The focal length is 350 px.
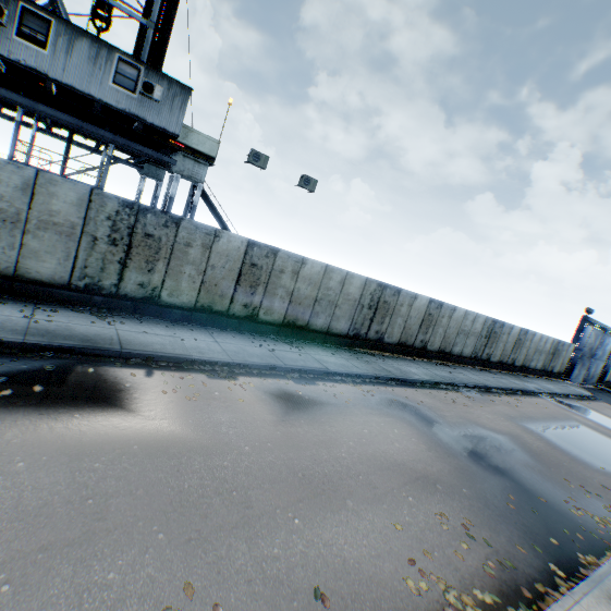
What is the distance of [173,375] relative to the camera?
8.36 meters

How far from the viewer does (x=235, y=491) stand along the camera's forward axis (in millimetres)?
5362

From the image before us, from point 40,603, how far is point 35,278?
28.3ft

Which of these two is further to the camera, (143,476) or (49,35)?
(49,35)

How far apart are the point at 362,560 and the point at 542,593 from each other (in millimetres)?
3036

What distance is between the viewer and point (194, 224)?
11.1 meters

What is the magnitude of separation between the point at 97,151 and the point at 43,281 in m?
15.1

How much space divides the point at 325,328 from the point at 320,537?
34.9ft

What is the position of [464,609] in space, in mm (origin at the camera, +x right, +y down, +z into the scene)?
(2082, 3989, 4734)

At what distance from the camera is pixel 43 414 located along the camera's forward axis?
18.2 ft

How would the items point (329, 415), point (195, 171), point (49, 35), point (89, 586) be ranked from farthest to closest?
point (195, 171), point (49, 35), point (329, 415), point (89, 586)

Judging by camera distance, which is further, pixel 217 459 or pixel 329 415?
pixel 329 415

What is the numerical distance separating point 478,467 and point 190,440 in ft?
23.9

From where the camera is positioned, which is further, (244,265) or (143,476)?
(244,265)

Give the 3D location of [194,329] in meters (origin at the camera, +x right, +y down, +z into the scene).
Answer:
(-3.74, 0.79, 11.60)

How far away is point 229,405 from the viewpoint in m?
7.84

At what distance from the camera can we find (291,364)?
1144 centimetres

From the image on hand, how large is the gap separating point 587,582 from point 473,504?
1.88 meters

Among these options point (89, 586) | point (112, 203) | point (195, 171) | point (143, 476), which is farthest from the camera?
point (195, 171)

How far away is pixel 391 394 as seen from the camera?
41.0 ft

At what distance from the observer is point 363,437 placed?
8.56 m

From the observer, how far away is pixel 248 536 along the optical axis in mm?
4663

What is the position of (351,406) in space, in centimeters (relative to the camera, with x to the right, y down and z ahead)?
(130, 292, 1018)
